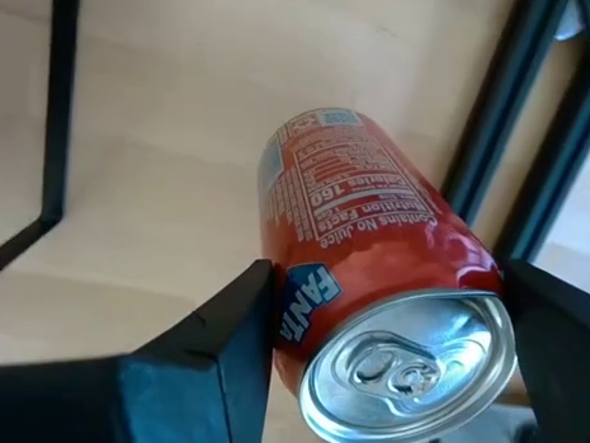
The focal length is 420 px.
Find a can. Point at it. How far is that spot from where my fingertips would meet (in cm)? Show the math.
Where the fingertips would meet: at (389, 284), depth ≈ 10.9 cm
Can: at (396, 358), depth ≈ 9.2 cm
Ahead = object depth − fingertip depth = 9.2 − 10.9 = -1.7 cm
Right of the fingertips ≈ 0.0 cm
Down from the fingertips ≈ 1.4 cm
Straight-line distance = √(ahead² + right² + down²) = √((-1.7)² + 0.0² + 1.4²) = 2.2 cm
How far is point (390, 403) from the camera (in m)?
0.10
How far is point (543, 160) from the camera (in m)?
0.26
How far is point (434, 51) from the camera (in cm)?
23.3
